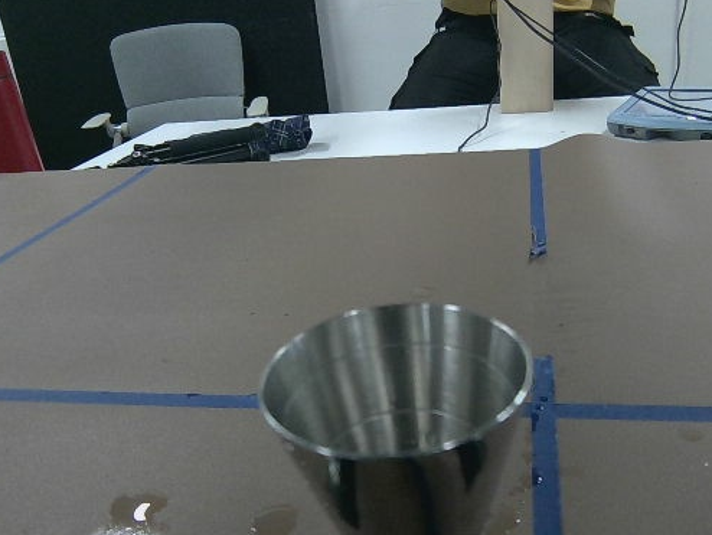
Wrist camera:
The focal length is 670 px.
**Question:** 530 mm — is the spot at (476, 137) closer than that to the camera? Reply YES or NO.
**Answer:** NO

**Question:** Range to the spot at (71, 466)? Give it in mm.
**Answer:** It's roughly 293 mm from the lens.

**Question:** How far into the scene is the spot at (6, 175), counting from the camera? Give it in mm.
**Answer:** The camera is 777 mm from the spot at (6, 175).

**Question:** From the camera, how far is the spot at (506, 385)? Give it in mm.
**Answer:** About 123 mm.

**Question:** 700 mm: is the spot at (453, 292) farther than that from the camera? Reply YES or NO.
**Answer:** NO

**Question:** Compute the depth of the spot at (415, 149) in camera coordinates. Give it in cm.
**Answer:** About 106.6 cm from the camera.

